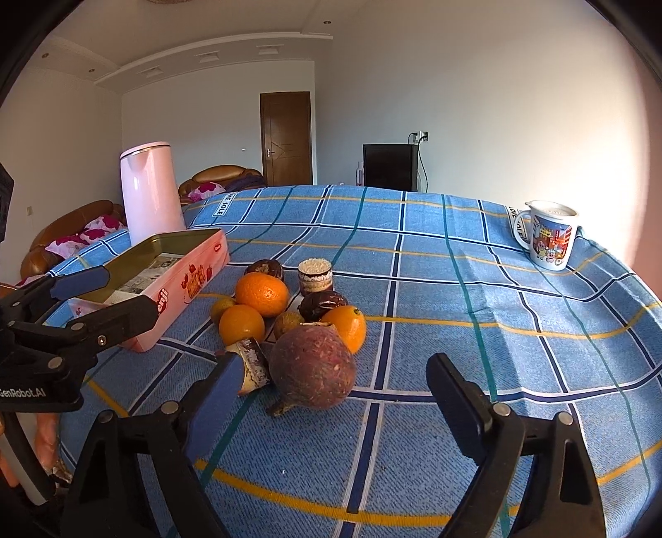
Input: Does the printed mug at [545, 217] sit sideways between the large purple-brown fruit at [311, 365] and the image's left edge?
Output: No.
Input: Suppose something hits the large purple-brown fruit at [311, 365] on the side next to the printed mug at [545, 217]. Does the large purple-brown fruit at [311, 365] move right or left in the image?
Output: Left.
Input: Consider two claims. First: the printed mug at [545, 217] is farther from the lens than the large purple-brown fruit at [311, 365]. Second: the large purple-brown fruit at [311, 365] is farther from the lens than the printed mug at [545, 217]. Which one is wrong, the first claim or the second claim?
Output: The second claim.
